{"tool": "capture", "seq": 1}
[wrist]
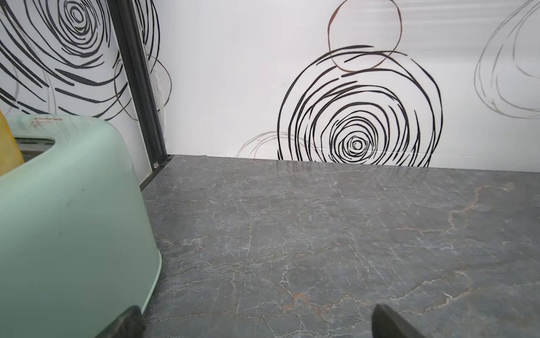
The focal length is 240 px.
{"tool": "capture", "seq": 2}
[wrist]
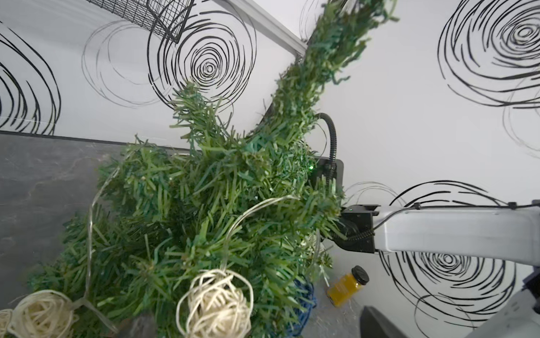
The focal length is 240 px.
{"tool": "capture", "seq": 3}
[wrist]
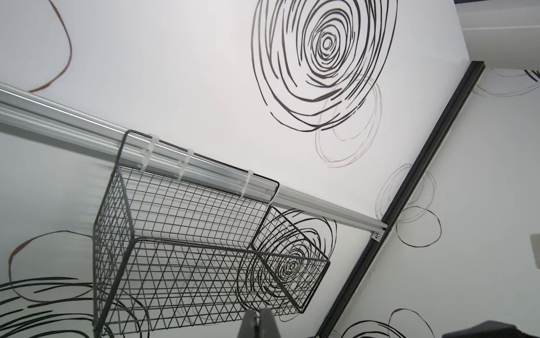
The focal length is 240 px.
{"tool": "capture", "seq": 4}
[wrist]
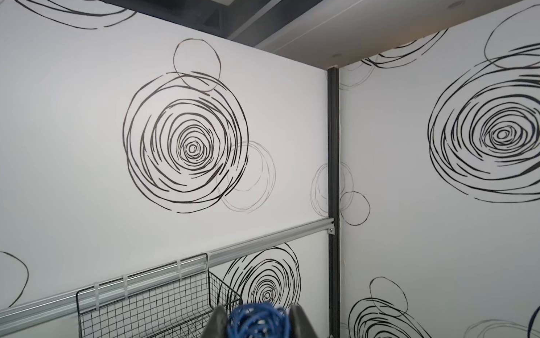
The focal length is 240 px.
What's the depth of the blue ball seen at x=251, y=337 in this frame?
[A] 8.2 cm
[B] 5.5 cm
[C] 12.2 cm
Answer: A
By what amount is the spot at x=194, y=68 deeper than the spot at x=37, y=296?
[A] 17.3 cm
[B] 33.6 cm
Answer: A
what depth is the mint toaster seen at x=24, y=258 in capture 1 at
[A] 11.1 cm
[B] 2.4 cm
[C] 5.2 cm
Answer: A
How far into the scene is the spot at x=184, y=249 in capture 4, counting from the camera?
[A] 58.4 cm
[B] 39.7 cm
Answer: A
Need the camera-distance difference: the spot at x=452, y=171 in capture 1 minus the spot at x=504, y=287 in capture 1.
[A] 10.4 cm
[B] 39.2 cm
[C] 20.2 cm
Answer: C
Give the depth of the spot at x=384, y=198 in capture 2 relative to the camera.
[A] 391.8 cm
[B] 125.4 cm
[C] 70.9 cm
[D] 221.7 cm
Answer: C
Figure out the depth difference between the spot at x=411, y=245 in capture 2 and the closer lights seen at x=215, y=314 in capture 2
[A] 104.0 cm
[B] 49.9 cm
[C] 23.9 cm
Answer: C
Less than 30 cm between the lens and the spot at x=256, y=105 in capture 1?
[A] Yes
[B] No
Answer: B
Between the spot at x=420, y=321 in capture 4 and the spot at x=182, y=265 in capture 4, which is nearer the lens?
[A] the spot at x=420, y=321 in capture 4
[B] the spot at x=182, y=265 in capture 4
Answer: B
